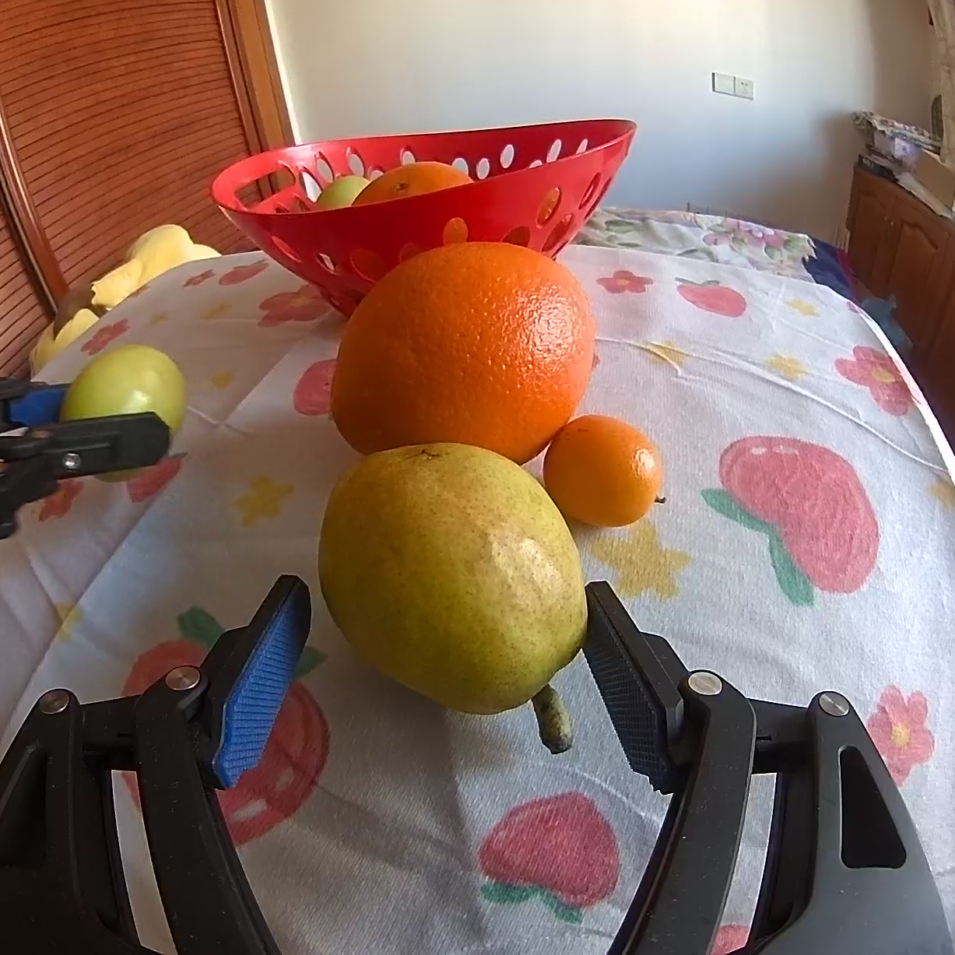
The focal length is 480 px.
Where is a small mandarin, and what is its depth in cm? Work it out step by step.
Location: (600, 472)
Edge pixels: (588, 524), (617, 419)
Size in pixels = sqrt((617 - 588)^2 + (524 - 419)^2) = 109 px
Real size: about 3.4 cm
Depth = focal length * real size / size in pixels = 480 * 3.4 / 109 = 15.0 cm
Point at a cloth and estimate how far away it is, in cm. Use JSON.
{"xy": [812, 552], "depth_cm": 13.1}
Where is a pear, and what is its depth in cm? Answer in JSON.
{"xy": [448, 563], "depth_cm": 8.7}
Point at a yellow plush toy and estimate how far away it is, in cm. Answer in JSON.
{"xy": [163, 247], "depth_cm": 61.6}
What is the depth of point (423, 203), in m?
0.16
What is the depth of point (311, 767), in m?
0.11
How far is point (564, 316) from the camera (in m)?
0.14
